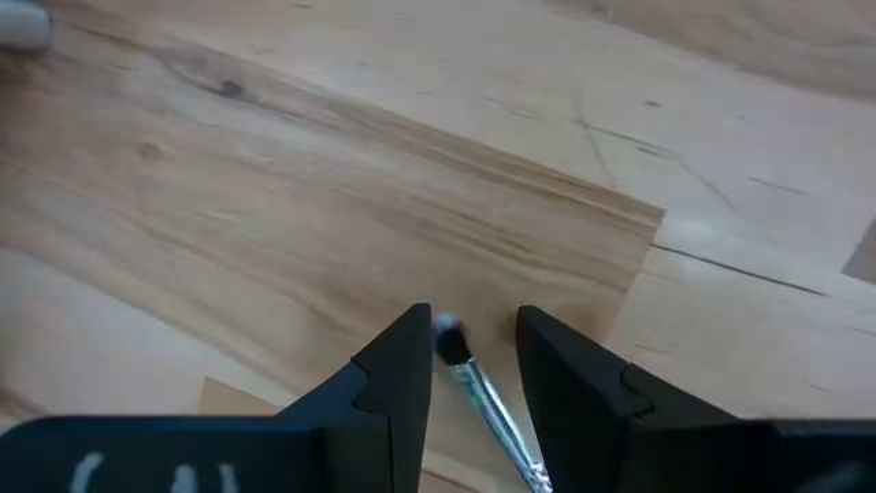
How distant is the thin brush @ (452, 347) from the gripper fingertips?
Something like 1.2 centimetres.

